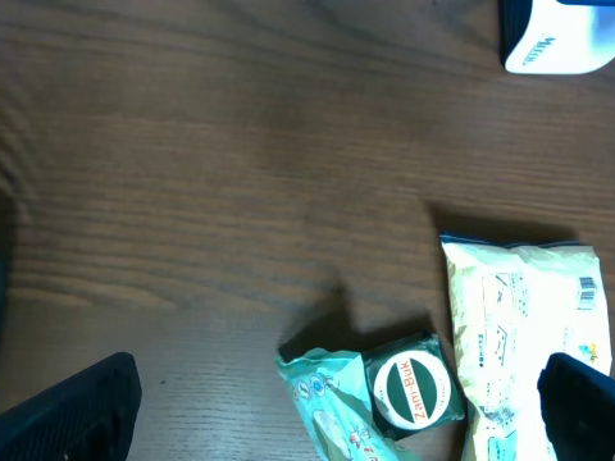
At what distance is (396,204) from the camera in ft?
1.07

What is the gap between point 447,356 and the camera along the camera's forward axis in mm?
317

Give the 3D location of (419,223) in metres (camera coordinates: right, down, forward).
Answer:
(0.089, -0.006, 0.324)

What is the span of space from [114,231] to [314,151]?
16.1 cm

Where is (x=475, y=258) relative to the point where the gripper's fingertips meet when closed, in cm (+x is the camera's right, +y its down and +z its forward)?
(10.6, -1.6, 17.2)

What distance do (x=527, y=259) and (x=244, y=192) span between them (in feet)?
0.68

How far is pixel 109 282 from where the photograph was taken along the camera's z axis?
31.4cm

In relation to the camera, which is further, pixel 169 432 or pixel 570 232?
pixel 570 232

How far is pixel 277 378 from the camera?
1.023ft

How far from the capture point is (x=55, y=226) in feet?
1.04

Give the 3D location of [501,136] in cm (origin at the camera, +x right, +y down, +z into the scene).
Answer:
(16.0, -7.8, 33.2)

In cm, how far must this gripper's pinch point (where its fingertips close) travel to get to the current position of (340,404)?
18.0

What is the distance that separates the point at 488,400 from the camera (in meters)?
0.26

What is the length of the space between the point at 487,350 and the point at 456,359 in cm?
2.7

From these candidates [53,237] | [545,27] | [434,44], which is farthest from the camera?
[434,44]

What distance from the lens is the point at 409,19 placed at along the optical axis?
1.108 ft

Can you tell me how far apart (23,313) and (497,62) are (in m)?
0.41

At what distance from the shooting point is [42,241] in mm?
315

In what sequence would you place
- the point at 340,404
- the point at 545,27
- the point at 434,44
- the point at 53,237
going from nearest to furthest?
the point at 340,404 → the point at 545,27 → the point at 53,237 → the point at 434,44

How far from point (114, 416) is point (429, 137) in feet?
0.98

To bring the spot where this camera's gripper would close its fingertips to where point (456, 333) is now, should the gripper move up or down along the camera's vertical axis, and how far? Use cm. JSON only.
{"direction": "down", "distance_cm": 3.8}

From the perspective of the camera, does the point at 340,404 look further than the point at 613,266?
No

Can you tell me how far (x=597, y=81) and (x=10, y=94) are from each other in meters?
0.47

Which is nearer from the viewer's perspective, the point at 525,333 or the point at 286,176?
the point at 525,333

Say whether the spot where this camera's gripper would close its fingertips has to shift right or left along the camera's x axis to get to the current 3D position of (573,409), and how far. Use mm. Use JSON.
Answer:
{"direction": "right", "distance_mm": 44}

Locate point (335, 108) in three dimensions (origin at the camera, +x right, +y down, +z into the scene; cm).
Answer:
(2.2, -9.7, 33.0)

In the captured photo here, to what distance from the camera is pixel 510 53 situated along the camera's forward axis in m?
0.32
